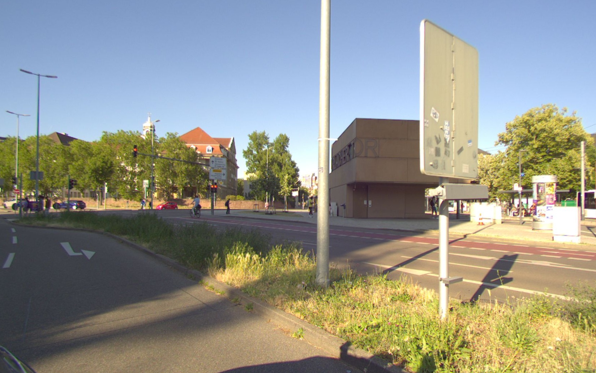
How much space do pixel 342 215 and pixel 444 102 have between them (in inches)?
1041

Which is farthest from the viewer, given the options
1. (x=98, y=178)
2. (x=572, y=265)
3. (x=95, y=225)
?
(x=98, y=178)

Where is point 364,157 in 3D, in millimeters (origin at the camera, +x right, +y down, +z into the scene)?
(5095, -2126, 27038)

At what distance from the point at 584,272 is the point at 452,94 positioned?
617 centimetres

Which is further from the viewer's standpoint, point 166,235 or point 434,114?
point 166,235

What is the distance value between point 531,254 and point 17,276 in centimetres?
1261

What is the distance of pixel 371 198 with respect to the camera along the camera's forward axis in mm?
30454

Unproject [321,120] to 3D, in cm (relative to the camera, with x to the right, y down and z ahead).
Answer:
(39, -103, 585)

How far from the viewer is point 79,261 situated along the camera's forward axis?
9.37 meters

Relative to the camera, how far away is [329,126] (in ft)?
19.2

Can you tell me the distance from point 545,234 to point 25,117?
58.8 meters

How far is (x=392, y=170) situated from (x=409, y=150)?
201 centimetres

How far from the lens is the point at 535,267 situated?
798 centimetres

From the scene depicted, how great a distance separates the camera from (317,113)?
573cm

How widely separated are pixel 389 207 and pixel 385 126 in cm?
711

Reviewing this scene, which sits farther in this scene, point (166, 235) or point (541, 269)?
point (166, 235)

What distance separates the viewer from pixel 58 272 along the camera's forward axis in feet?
25.6

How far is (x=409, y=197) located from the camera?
31.1 meters

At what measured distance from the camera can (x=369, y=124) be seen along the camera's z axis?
1069 inches

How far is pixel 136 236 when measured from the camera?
1273 centimetres

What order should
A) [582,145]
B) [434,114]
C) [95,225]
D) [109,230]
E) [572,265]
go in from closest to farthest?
[434,114], [572,265], [109,230], [95,225], [582,145]

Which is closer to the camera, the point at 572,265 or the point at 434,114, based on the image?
the point at 434,114

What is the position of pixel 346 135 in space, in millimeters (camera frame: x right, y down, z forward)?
(4215, -4224, 30854)
